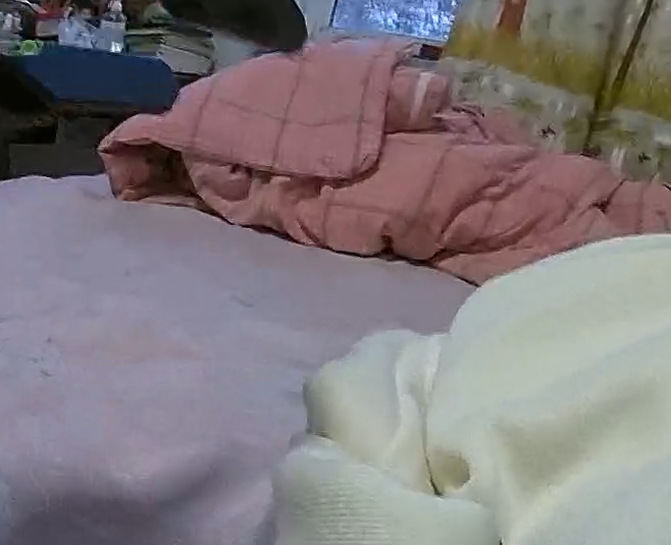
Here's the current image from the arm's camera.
Q: distance between point [590, 207] and point [2, 434]?
Options: 1577 millimetres | 151 millimetres | 331 millimetres | 722 millimetres

722 millimetres

What's the distance to point [591, 536] from the camera position?
Options: 172 millimetres | 43 millimetres | 109 millimetres | 69 millimetres

109 millimetres

How far would I have to move to get from point [665, 225] to point [591, 536] in a straight line?
Options: 782 millimetres | 106 millimetres | 207 millimetres | 402 millimetres

782 millimetres

Check which of point [259, 104] and point [153, 527] is farther from the camera.
Options: point [259, 104] | point [153, 527]

point [259, 104]

